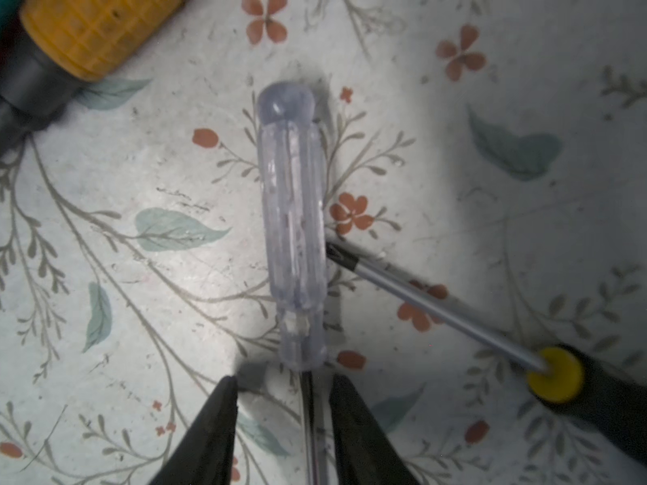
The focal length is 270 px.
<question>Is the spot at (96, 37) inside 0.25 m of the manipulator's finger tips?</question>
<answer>yes</answer>
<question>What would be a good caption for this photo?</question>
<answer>A gripper reaches toward screwdrivers lying on a floral-patterned surface.</answer>
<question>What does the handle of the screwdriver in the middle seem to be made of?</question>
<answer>It seems to be made of clear plastic.</answer>
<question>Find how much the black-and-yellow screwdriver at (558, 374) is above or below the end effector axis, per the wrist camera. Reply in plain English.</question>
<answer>0.021 m up.</answer>
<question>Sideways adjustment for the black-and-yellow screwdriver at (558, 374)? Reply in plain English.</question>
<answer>Something like 0.078 m right.</answer>
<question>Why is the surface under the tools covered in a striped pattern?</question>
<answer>The surface isn't striped; it has a pattern of leaves, stems and small flowers.</answer>
